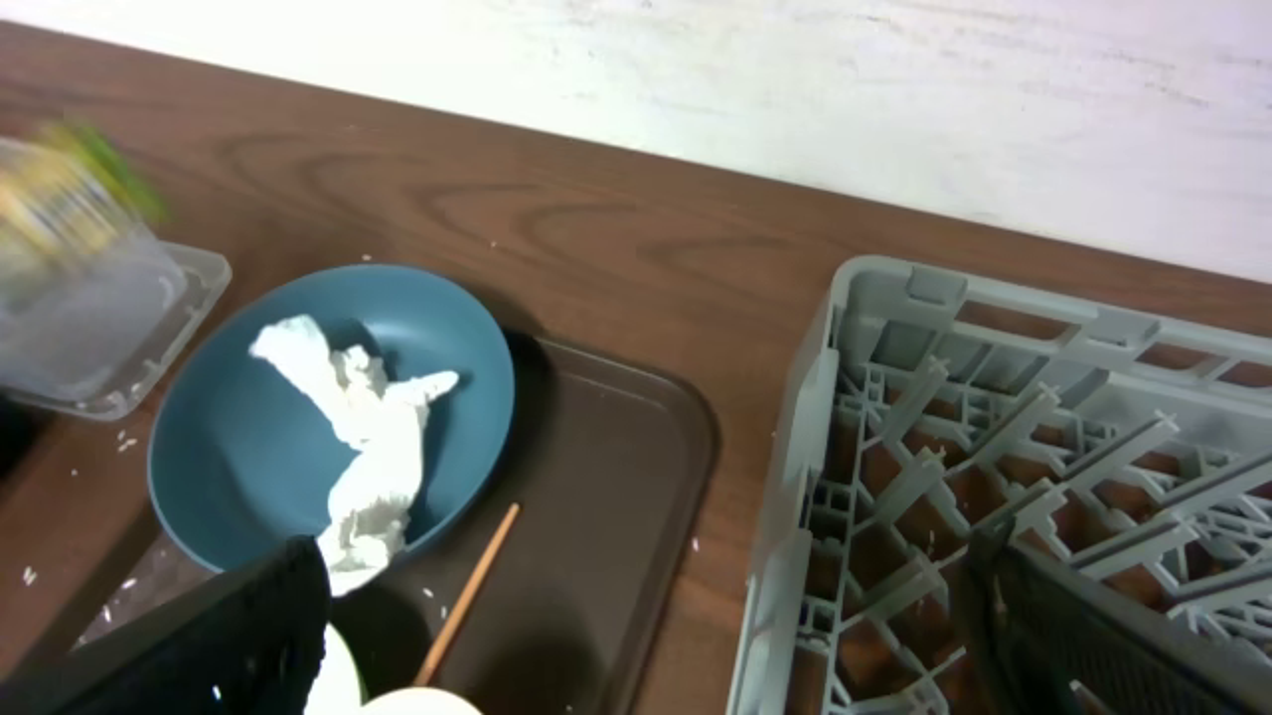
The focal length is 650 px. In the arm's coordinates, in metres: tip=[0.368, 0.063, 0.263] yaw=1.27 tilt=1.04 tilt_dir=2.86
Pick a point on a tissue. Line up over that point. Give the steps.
Tissue: pixel (372, 408)
Going straight down, the gripper lands: below the image
Offset right in the image ~ -0.158 m
Offset up in the image ~ 0.164 m
Image right, in the arm's axes = (cos(yaw), sin(yaw)) = (cos(1.27), sin(1.27)) = (0.296, 0.955)
Image up, in the arm's axes = (-sin(yaw), cos(yaw)) = (-0.955, 0.296)
Move = offset right * image right + offset up * image up = -0.158 * (0.296, 0.955) + 0.164 * (-0.955, 0.296) = (-0.203, -0.102) m
Goal = tip + move = (0.368, 0.063) + (-0.203, -0.102) = (0.165, -0.039) m
Distance to move = sqrt((-0.203)**2 + (-0.102)**2) = 0.227 m
Lined up already (within 0.02 m)? 0.227 >= 0.02, so no
